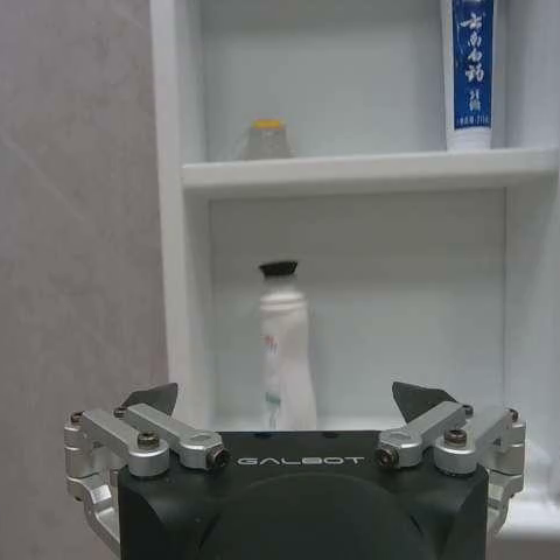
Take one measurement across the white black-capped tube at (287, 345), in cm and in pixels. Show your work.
Real size ~ 3.5 cm
Edges: (265, 347), (308, 344)
Size in the image = sqrt((308 - 265)**2 + (347 - 344)**2) = 43 px
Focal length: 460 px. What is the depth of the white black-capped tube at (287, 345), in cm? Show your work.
Distance = focal length * real size / size in the image = 460 * 3.5 / 43 = 37.4 cm
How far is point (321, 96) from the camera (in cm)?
41.4
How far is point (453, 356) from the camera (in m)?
0.419
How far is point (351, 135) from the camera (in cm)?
41.4
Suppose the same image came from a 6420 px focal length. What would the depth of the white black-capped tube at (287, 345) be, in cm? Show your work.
Distance = focal length * real size / size in the image = 6420 * 3.5 / 43 = 522.6 cm
